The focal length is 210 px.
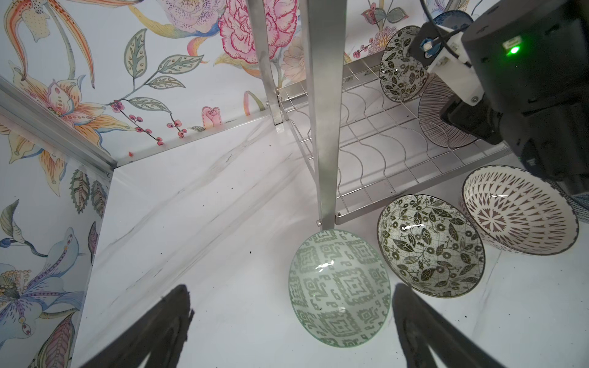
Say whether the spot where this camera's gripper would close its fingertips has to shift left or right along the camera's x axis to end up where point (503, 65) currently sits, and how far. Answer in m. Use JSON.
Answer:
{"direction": "right", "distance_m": 0.139}

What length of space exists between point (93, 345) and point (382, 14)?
30.12 inches

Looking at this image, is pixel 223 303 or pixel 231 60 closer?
pixel 223 303

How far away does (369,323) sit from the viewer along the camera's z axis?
0.766 feet

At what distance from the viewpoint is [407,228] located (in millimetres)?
307

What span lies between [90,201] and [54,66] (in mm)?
254

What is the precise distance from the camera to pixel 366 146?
405 millimetres

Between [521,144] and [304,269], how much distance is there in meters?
0.249

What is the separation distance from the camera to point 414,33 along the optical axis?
363 millimetres

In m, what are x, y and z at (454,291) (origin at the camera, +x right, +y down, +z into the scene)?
(0.181, 0.117, 0.230)

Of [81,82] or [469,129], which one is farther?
[81,82]

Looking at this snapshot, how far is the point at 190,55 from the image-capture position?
40.3 cm

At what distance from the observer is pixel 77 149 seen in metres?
0.442

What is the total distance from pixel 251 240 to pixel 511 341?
1.145 ft

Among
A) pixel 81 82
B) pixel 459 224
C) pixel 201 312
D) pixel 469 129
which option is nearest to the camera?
pixel 469 129

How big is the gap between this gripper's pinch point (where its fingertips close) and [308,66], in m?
0.110

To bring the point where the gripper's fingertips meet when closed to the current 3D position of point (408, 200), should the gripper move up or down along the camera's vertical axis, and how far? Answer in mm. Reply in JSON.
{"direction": "up", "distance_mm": 22}

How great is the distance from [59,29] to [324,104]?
46.2 centimetres

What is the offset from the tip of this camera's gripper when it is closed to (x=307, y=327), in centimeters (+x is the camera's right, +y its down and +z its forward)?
(1.9, 10.4, 13.6)

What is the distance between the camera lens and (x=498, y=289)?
26.6 centimetres

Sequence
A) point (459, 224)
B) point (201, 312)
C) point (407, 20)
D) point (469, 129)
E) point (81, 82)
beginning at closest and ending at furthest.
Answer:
1. point (469, 129)
2. point (459, 224)
3. point (201, 312)
4. point (81, 82)
5. point (407, 20)

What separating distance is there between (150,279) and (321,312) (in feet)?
0.916

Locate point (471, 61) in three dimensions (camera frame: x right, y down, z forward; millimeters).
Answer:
(130, -79, 149)

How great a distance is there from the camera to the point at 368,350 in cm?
25.6

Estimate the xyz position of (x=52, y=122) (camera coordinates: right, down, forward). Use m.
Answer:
(-0.463, -0.101, 0.399)

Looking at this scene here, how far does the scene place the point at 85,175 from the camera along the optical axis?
46.6cm

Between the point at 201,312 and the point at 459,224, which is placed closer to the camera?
the point at 459,224
